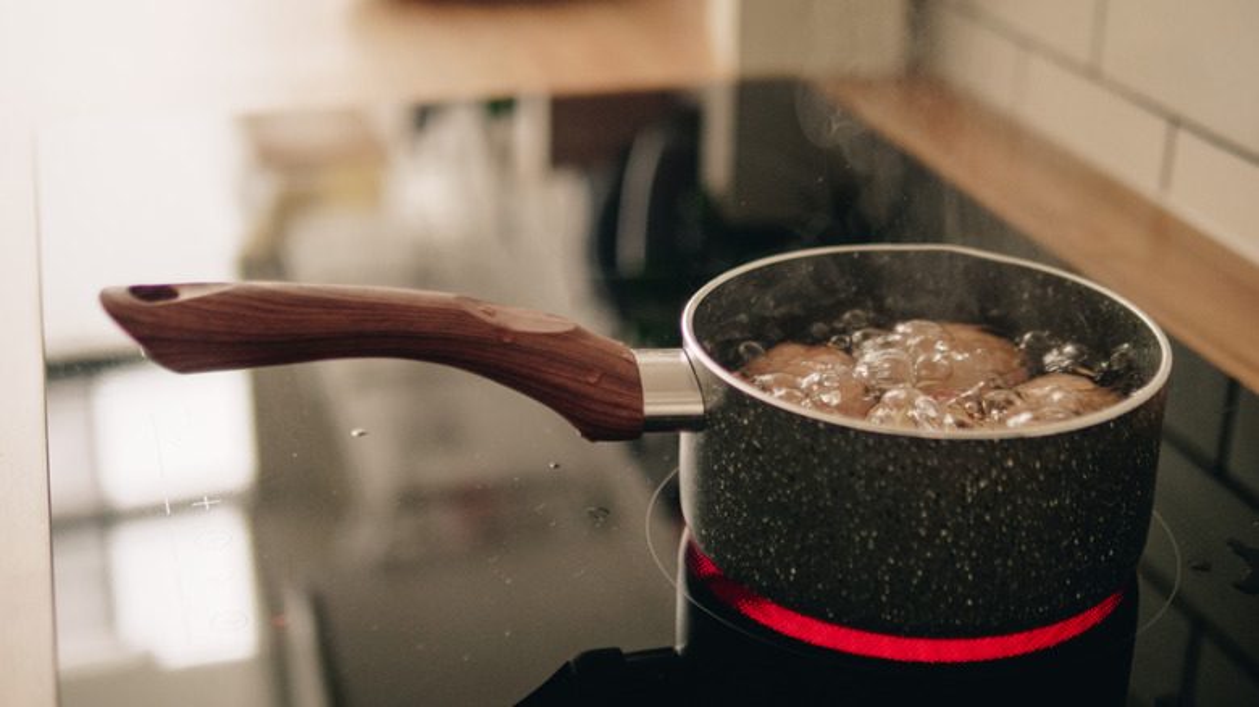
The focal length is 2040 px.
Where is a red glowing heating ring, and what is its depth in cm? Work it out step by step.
Position in the image: (890, 643)
Edges: (696, 578), (1109, 614)
Apparent size = √((1109 − 696)² + (614 − 578)²) = 415 px
True size ≈ 13.8 cm
Distance = focal length × true size ÷ apparent size = 2040 × 13.8 ÷ 415 = 67.8 cm
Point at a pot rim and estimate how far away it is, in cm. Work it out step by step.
Position in the image: (928, 433)
Edges: (681, 326), (1171, 370)
Apparent size = √((1171 − 681)² + (370 − 326)²) = 492 px
True size ≈ 15.5 cm
Distance = focal length × true size ÷ apparent size = 2040 × 15.5 ÷ 492 = 64.3 cm
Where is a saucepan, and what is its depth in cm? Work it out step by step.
Position in the image: (772, 447)
Edges: (102, 294), (1151, 496)
Apparent size = √((1151 − 102)² + (496 − 294)²) = 1068 px
True size ≈ 34.2 cm
Distance = focal length × true size ÷ apparent size = 2040 × 34.2 ÷ 1068 = 65.3 cm
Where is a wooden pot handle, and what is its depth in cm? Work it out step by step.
Position in the image: (386, 331)
Edges: (100, 297), (638, 375)
Apparent size = √((638 − 100)² + (375 − 297)²) = 544 px
True size ≈ 17.6 cm
Distance = focal length × true size ÷ apparent size = 2040 × 17.6 ÷ 544 = 66.0 cm
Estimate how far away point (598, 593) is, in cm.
71.5
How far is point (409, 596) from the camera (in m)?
0.711
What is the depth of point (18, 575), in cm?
72.5
